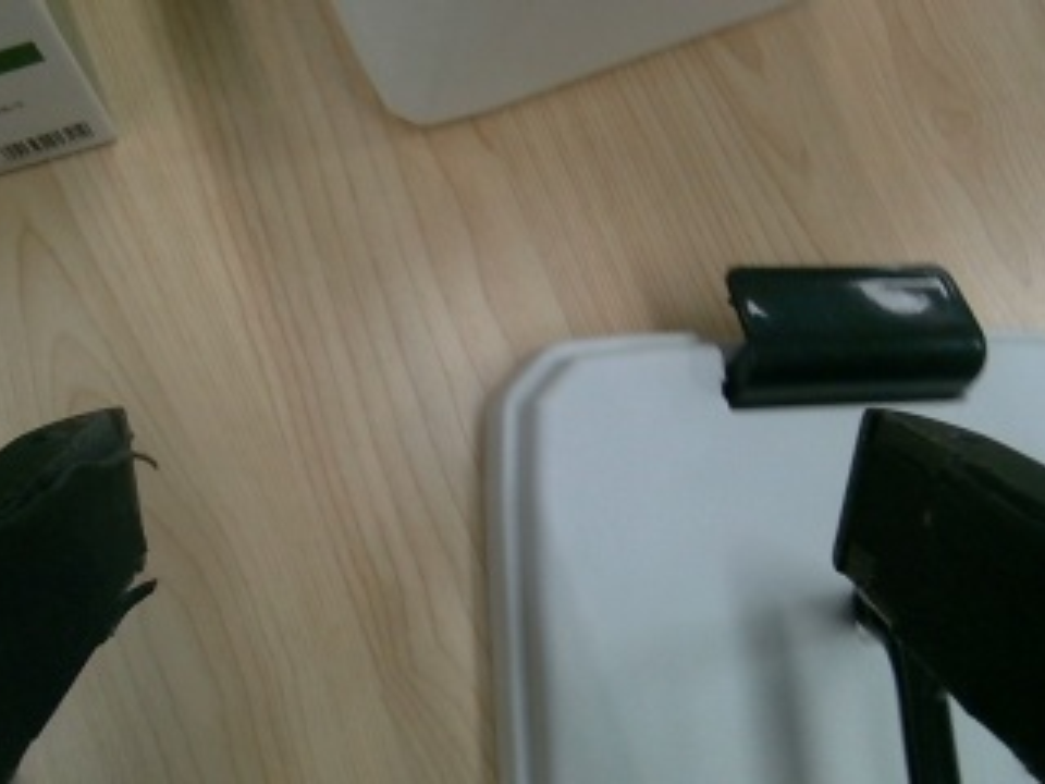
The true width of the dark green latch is 4 centimeters.
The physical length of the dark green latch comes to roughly 6 centimeters.
